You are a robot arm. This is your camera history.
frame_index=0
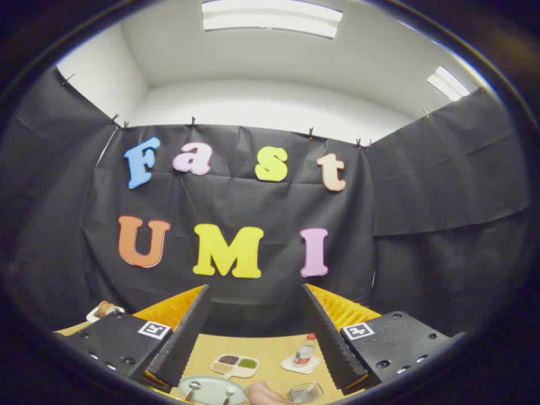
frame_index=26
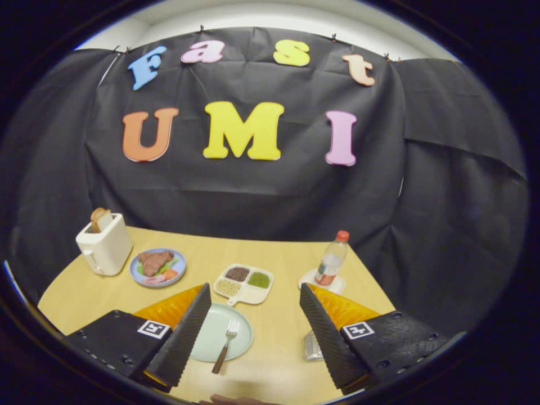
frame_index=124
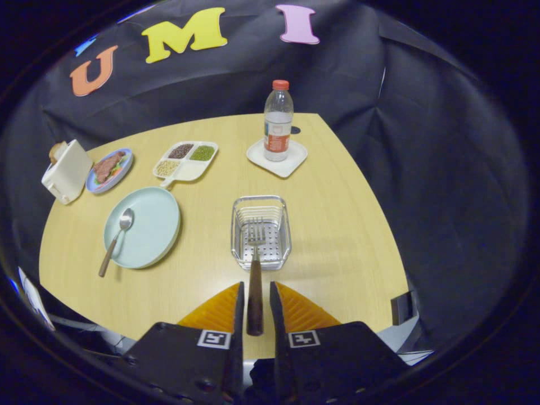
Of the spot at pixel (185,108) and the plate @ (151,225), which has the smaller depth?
plate @ (151,225)
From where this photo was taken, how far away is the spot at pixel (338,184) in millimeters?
390
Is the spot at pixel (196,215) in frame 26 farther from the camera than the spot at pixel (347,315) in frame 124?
yes
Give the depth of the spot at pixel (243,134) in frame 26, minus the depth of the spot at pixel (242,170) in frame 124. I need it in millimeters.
307
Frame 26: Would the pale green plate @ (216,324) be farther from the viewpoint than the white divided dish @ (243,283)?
no
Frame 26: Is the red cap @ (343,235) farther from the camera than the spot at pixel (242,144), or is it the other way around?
spot at pixel (242,144)
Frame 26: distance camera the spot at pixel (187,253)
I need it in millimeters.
589
